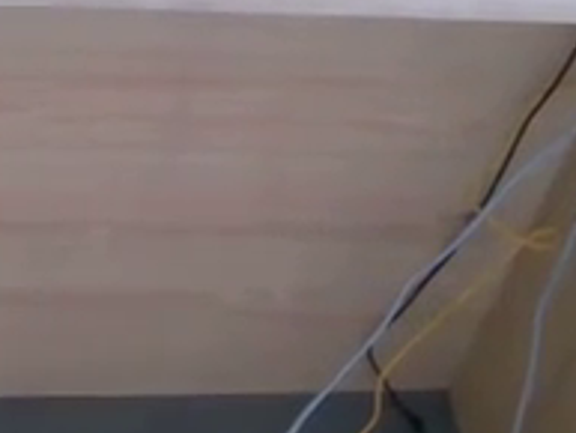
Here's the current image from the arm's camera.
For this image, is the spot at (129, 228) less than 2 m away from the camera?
Yes

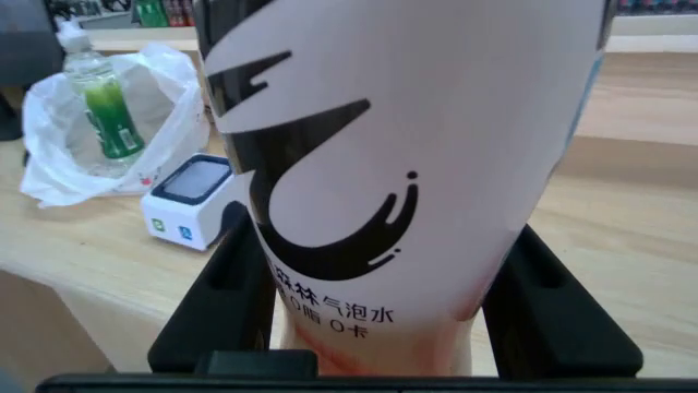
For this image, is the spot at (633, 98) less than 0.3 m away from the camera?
No

